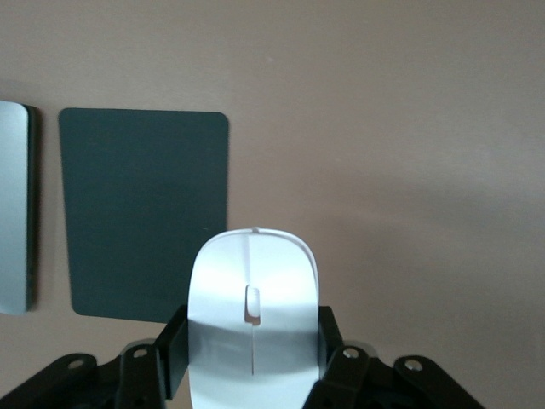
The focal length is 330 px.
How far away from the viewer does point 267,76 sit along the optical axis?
0.282 m

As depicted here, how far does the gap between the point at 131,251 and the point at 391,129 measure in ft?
0.867

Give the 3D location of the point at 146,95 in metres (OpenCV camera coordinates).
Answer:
(-0.114, -0.101, 0.292)

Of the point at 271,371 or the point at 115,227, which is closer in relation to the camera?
the point at 271,371

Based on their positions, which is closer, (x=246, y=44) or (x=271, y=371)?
(x=271, y=371)

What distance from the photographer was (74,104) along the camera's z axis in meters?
0.299

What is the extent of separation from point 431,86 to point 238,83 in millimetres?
162

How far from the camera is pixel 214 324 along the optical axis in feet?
0.456

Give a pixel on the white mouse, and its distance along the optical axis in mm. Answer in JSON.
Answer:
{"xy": [254, 320], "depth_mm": 139}

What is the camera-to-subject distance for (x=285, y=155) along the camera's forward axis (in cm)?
29.2

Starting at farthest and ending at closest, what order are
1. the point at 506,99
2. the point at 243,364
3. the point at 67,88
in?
the point at 67,88, the point at 506,99, the point at 243,364

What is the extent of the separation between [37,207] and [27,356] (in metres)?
0.165

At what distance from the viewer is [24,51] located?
295 mm

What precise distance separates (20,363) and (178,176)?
0.898 ft

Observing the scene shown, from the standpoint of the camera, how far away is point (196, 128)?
0.293m

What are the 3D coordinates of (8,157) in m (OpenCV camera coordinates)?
(-0.245, -0.047, 0.301)

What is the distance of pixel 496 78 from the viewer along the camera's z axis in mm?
267

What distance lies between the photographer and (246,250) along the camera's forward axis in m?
0.139
